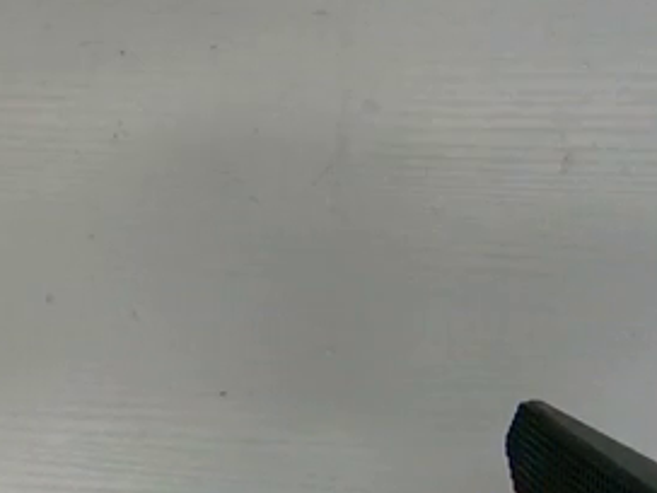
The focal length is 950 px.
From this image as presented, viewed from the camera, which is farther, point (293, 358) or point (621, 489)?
point (293, 358)

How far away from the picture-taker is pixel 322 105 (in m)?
0.324

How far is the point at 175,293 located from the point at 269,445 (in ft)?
0.202

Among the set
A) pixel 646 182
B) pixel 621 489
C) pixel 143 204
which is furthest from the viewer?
pixel 143 204

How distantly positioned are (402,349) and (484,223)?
48 millimetres

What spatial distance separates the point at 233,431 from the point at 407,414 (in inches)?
2.32

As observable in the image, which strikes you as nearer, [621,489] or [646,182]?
[621,489]

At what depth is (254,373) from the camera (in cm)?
32.0

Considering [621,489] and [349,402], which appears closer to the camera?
[621,489]

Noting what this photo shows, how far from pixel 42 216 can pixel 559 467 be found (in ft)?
0.830

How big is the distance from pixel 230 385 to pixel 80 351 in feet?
0.186

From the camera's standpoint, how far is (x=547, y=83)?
0.311 meters

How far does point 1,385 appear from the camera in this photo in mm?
336

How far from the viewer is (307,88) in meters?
0.325

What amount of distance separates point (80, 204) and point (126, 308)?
0.136 feet

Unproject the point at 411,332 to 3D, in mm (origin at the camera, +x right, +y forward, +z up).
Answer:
(27, 312, -28)

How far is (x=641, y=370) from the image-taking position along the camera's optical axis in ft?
0.979

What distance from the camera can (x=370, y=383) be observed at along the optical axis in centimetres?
31.3

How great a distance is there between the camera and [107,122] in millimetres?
337

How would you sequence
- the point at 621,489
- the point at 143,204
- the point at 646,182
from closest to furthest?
1. the point at 621,489
2. the point at 646,182
3. the point at 143,204

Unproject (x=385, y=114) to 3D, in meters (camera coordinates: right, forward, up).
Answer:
(0.018, 0.319, 0.043)

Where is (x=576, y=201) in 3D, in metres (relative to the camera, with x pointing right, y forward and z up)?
(0.077, 0.306, 0.014)

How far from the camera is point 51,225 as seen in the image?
338 millimetres
